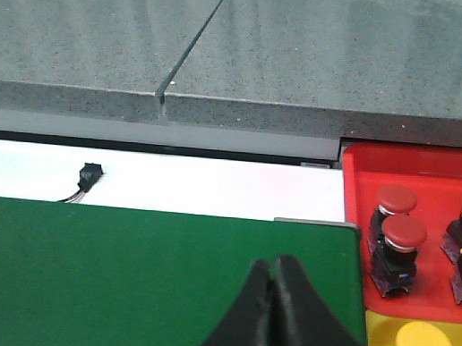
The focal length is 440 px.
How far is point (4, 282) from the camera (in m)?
0.340
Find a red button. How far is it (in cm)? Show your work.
Position in the image: (396, 198)
Endpoints: (377, 198), (416, 198)
Size in the image = 416 - 377 = 39 px
True size ≈ 3.7 cm
Distance = focal length * true size / size in the image = 440 * 3.7 / 39 = 41.7 cm
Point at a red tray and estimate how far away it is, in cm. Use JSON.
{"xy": [440, 173], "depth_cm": 56.0}
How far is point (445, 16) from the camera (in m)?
0.784
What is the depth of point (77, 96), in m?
0.536
